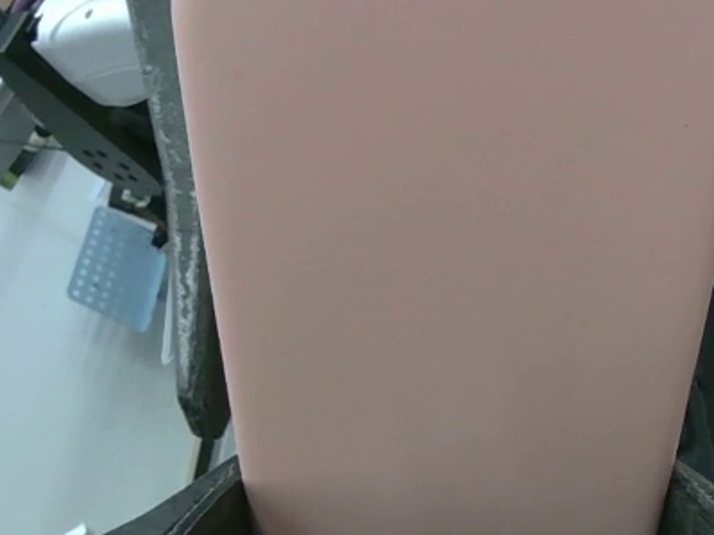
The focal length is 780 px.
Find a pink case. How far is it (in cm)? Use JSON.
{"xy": [471, 93], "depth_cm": 9.4}
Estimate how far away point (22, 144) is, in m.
1.066
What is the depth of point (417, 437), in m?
0.119
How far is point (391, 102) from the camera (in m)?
0.095
